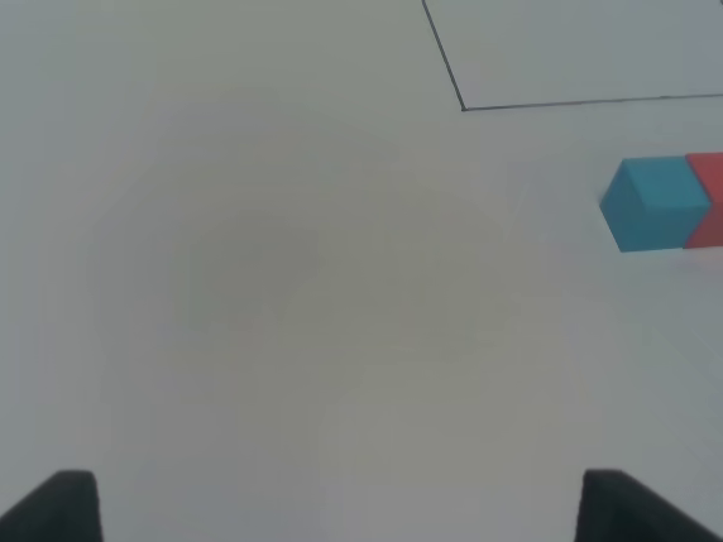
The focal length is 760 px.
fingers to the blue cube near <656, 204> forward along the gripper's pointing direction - 32.1 cm
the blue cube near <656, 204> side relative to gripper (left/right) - right
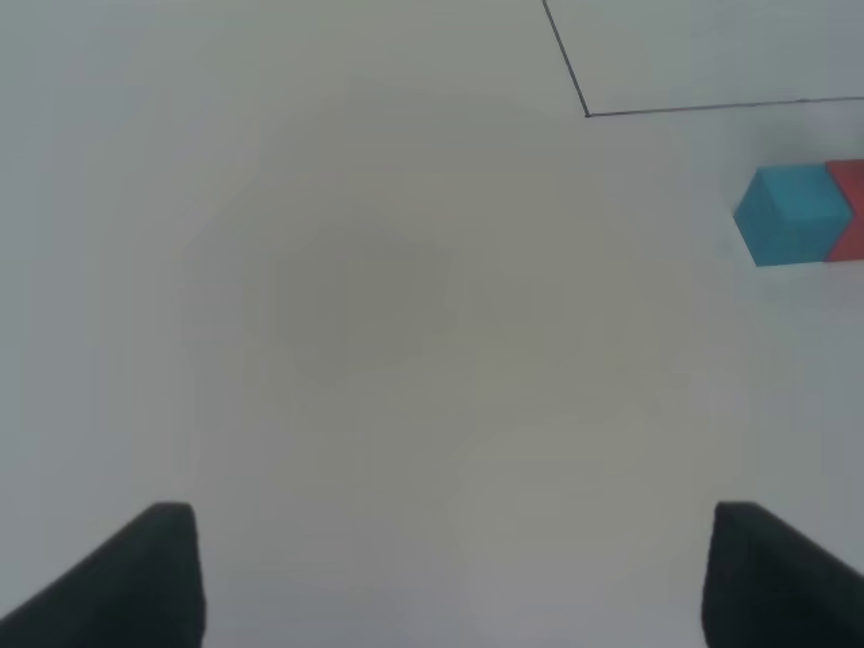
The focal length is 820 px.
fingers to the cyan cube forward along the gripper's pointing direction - 32.3 cm
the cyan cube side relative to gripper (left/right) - right
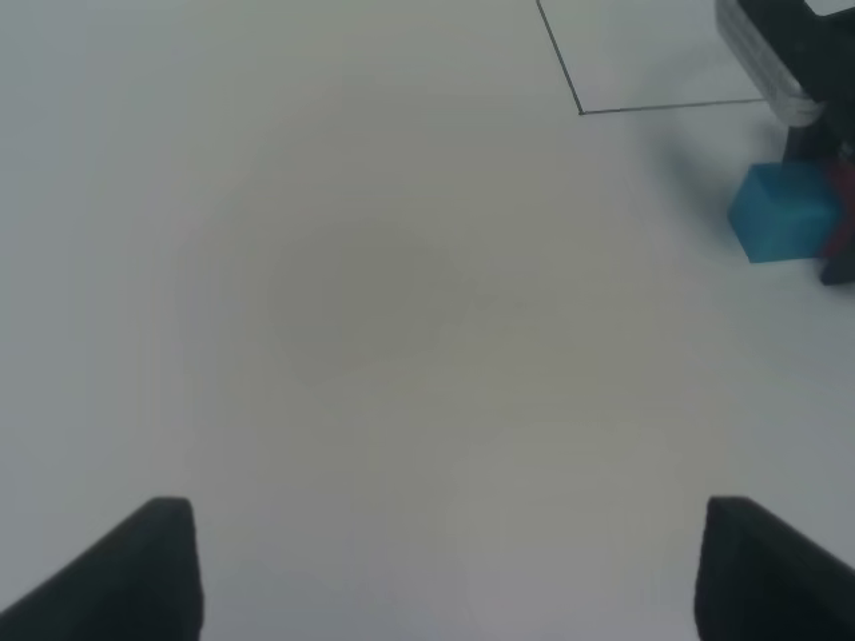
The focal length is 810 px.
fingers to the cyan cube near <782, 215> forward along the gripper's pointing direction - 32.1 cm
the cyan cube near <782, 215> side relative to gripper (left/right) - right
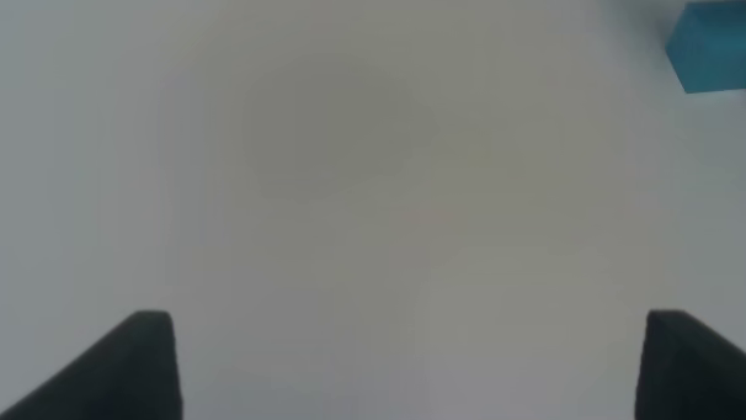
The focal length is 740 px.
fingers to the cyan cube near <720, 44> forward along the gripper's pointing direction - 32.2 cm
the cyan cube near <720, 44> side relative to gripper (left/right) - right
